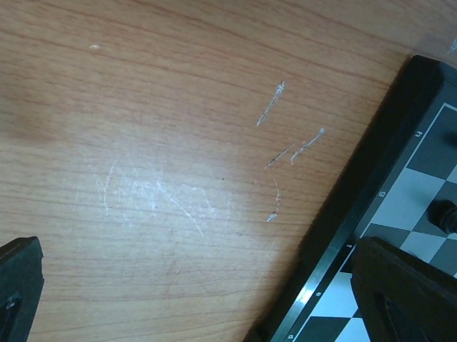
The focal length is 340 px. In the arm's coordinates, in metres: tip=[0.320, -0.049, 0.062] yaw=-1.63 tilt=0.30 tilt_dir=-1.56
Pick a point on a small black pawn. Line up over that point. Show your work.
Small black pawn: at (446, 216)
Where the gripper would land: (161, 173)
Offset right in the picture ≈ 0.146 m
Offset up in the picture ≈ -0.039 m
Picture right, in the arm's axes = (cos(yaw), sin(yaw)) = (cos(-1.63), sin(-1.63)) = (-0.059, -0.998)
Picture up, in the arm's axes = (-sin(yaw), cos(yaw)) = (0.998, -0.059)
Move = offset right × picture right + offset up × picture up = 0.146 × (-0.059, -0.998) + (-0.039) × (0.998, -0.059) = (-0.048, -0.143) m
Target = tip + move = (0.320, -0.049) + (-0.048, -0.143) = (0.272, -0.192) m
Length of the move = √((-0.048)² + (-0.143)²) = 0.151 m
Lined up before moving (within 0.02 m)? 0.151 ≥ 0.02, so no
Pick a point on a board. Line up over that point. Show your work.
Board: at (411, 161)
Where the gripper would land: (161, 173)
Offset right in the picture ≈ 0.113 m
Offset up in the picture ≈ -0.003 m
Picture right, in the arm's axes = (cos(yaw), sin(yaw)) = (cos(-1.63), sin(-1.63)) = (-0.059, -0.998)
Picture up, in the arm's axes = (-sin(yaw), cos(yaw)) = (0.998, -0.059)
Move = offset right × picture right + offset up × picture up = 0.113 × (-0.059, -0.998) + (-0.003) × (0.998, -0.059) = (-0.010, -0.113) m
Target = tip + move = (0.320, -0.049) + (-0.010, -0.113) = (0.310, -0.162) m
Length of the move = √((-0.010)² + (-0.113)²) = 0.113 m
Lined up before moving (within 0.02 m)? 0.113 ≥ 0.02, so no
